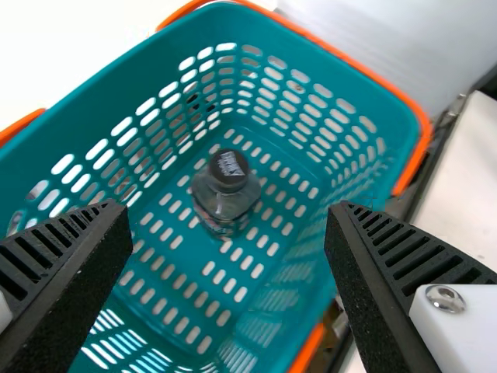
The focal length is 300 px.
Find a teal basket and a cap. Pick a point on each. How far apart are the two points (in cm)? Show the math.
Teal basket: pixel (227, 78), depth ≈ 41.5 cm
Cap: pixel (228, 165), depth ≈ 27.8 cm
Gap across the image ≈ 12.7 cm
Depth gap = 41.5 - 27.8 = 13.7 cm
Distance = √(gap across the image² + depth gap²) = √(12.7² + 13.7²) = 18.7 cm
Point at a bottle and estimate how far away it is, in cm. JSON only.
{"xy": [225, 186], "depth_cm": 27.2}
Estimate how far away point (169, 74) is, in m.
0.327
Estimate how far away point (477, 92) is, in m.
0.396
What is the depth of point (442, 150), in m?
0.359
